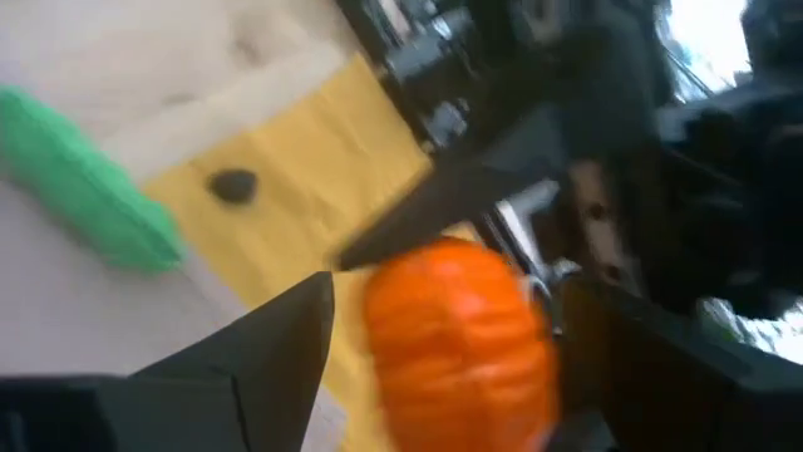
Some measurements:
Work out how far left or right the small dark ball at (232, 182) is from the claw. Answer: 11 cm to the left, approximately.
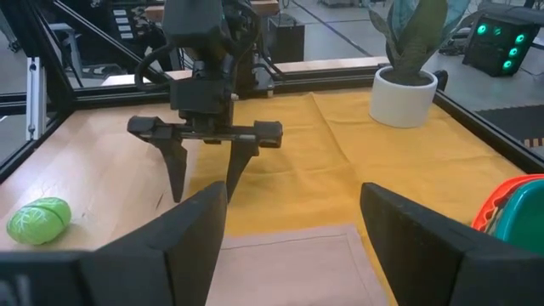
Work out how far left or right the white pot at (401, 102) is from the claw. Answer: 20 cm to the right, approximately.
